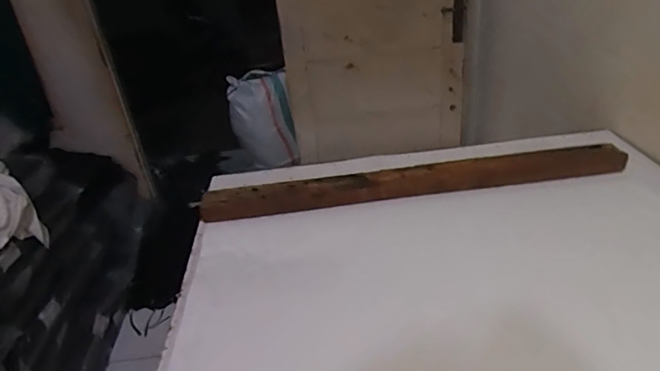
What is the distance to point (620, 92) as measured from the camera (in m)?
1.622

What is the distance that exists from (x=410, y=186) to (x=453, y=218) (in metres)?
0.127

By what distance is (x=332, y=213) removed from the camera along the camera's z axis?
1.028 meters

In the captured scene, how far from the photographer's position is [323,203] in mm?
1039

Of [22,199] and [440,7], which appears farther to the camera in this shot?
[440,7]

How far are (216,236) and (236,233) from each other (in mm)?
44

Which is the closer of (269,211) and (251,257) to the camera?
(251,257)

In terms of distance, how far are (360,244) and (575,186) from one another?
0.493 m

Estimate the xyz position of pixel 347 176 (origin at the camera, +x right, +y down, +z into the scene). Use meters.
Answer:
(0.040, -0.019, 1.061)

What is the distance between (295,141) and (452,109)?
34.09 inches

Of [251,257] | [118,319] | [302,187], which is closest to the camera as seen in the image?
[251,257]

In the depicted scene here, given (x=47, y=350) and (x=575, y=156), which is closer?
(x=575, y=156)

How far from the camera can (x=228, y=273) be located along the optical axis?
0.893m

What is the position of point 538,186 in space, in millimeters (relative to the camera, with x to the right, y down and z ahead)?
(454, 2, 1035)

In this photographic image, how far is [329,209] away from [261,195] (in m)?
0.152

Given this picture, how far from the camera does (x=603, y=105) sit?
1.697 metres

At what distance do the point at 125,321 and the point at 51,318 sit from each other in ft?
1.319

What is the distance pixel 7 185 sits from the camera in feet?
5.076

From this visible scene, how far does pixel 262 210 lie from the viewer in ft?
3.384

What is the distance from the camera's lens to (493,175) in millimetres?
1052

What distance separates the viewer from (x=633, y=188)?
3.280 ft

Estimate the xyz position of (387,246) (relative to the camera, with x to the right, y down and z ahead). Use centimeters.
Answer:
(10.9, 11.6, 90.2)

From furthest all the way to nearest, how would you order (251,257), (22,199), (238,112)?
(238,112)
(22,199)
(251,257)
